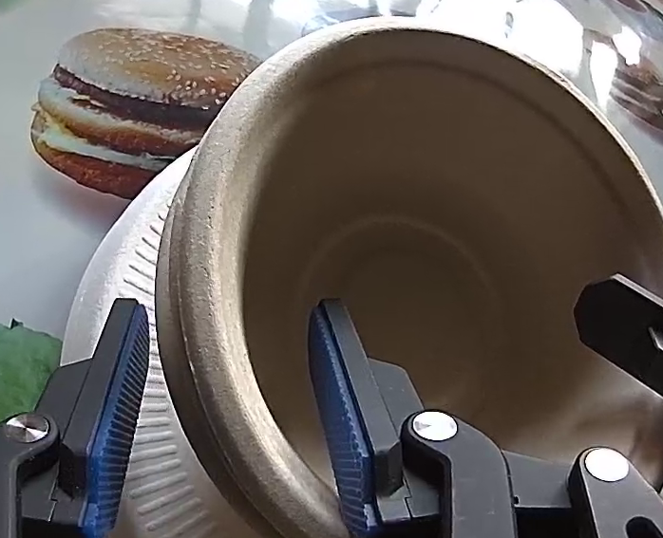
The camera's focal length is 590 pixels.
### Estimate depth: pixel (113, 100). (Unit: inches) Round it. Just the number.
8

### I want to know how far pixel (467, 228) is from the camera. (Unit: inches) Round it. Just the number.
7

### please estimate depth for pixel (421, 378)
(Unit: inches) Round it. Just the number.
7

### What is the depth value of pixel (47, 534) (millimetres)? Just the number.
66

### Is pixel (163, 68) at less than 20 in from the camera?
Yep

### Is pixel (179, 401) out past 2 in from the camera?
Yep

